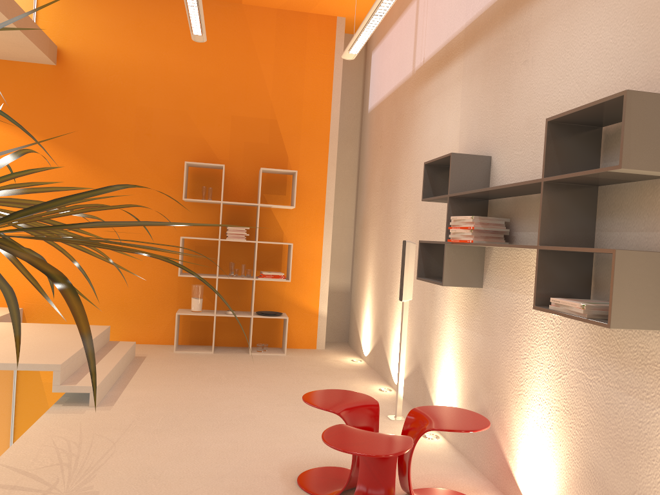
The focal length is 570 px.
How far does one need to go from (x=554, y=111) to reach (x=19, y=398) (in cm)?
598

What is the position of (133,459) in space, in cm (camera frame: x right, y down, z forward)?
(-109, 118, 318)

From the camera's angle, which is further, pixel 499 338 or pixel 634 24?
pixel 499 338

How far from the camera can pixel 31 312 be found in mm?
6100

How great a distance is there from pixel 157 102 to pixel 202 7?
254 centimetres

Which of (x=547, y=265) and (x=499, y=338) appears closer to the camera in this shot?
(x=547, y=265)

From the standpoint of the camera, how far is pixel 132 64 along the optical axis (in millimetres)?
6211

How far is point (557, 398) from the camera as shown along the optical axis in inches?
102

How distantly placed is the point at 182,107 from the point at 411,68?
2650 mm

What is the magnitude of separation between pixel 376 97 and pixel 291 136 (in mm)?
1053

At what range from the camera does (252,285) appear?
6.27 m

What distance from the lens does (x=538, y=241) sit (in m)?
2.36

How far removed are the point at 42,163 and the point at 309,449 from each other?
445 cm

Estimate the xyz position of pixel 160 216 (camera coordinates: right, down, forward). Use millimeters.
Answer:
(-1866, -338, 6303)

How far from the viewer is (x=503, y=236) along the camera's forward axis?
307cm

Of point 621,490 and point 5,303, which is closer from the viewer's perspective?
point 621,490

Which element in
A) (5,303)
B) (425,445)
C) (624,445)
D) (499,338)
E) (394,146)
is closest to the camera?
(624,445)

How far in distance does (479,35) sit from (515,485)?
8.83ft

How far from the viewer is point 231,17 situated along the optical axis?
638 cm

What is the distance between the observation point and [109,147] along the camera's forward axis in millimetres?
6192

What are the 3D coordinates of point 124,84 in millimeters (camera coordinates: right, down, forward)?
(-2227, -1773, 6202)

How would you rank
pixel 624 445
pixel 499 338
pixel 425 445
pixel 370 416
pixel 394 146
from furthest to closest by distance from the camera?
pixel 394 146 > pixel 425 445 > pixel 499 338 > pixel 370 416 > pixel 624 445

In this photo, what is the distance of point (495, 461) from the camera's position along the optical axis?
3140 millimetres
